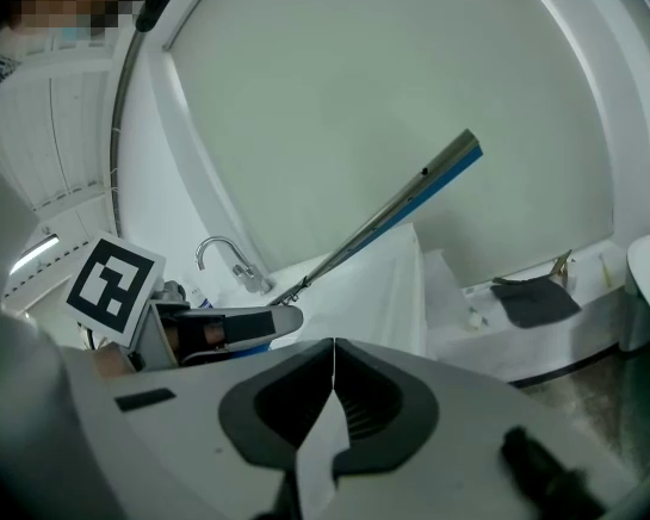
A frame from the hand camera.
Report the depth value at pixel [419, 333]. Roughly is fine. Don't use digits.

Nineteen centimetres.

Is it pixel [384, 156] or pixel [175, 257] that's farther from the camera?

Pixel [175, 257].

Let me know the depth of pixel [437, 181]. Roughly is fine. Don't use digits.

Seven centimetres.

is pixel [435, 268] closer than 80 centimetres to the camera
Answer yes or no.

Yes.

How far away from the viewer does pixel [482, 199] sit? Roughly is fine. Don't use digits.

Forty-two centimetres.

